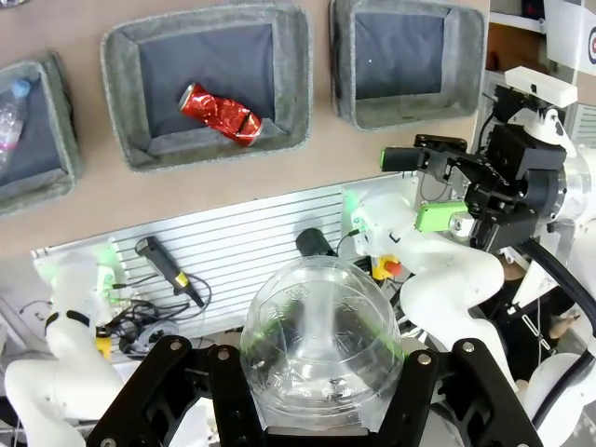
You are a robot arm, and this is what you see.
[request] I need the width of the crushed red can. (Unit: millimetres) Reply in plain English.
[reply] Roughly 49mm.
